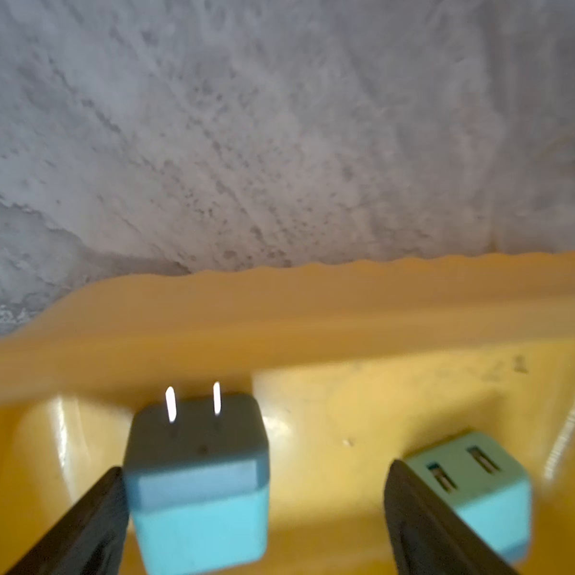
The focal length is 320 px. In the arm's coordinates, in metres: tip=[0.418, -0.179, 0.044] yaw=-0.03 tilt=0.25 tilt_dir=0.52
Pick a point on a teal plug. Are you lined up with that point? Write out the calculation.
Teal plug: pixel (198, 492)
Going straight down, the gripper lands at: (257, 476)
Gap right in the image ~ -0.017 m
Gap up in the image ~ 0.002 m
Image right, in the arm's axes = (cos(yaw), sin(yaw)) = (cos(-0.03), sin(-0.03)) = (1.000, -0.030)
Image up, in the arm's axes = (-sin(yaw), cos(yaw)) = (0.030, 1.000)
Move = gap right * image right + gap up * image up = -0.017 * (1.000, -0.030) + 0.002 * (0.030, 1.000) = (-0.017, 0.003) m
Goal = tip + move = (0.418, -0.179) + (-0.017, 0.003) = (0.401, -0.176) m
Length of the move = sqrt((-0.017)**2 + 0.003**2) = 0.017 m
Lined up (within 0.02 m)? 0.017 < 0.02, so yes
